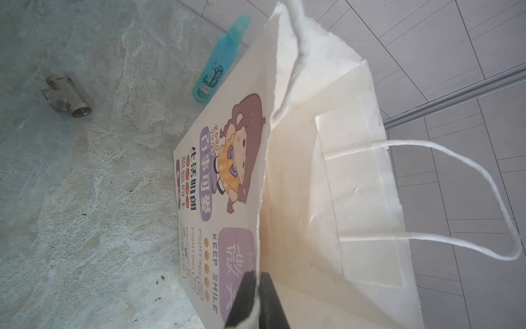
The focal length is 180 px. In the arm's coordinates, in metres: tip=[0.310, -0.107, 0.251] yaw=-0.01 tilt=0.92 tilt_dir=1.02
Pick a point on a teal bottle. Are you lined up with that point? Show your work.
Teal bottle: at (225, 53)
Going straight down, the gripper lands at: (164, 248)
Offset right in the picture ≈ 0.025 m
Offset up in the picture ≈ 0.253 m
Picture right, in the arm's axes = (cos(yaw), sin(yaw)) = (cos(-0.01), sin(-0.01)) = (1.000, -0.010)
Picture up, in the arm's axes = (-sin(yaw), cos(yaw)) = (0.010, 1.000)
Move = offset right × picture right + offset up × picture up = 0.025 × (1.000, -0.010) + 0.253 × (0.010, 1.000) = (0.028, 0.253) m
New position = tip + move = (0.310, -0.107) + (0.028, 0.253) = (0.338, 0.146) m
Length of the move = √(0.028² + 0.253²) = 0.255 m
Lined up (within 0.02 m)? 0.255 ≥ 0.02, so no
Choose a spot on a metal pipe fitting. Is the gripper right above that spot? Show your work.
Metal pipe fitting: at (63, 96)
Going straight down, the gripper lands at: (164, 248)
Offset right in the picture ≈ -0.148 m
Offset up in the picture ≈ 0.181 m
Picture right, in the arm's axes = (cos(yaw), sin(yaw)) = (cos(-0.01), sin(-0.01)) = (1.000, -0.010)
Picture up, in the arm's axes = (-sin(yaw), cos(yaw)) = (0.010, 1.000)
Move = offset right × picture right + offset up × picture up = -0.148 × (1.000, -0.010) + 0.181 × (0.010, 1.000) = (-0.146, 0.182) m
New position = tip + move = (0.310, -0.107) + (-0.146, 0.182) = (0.164, 0.075) m
Length of the move = √((-0.146)² + 0.182²) = 0.233 m
Lined up (within 0.02 m)? 0.233 ≥ 0.02, so no
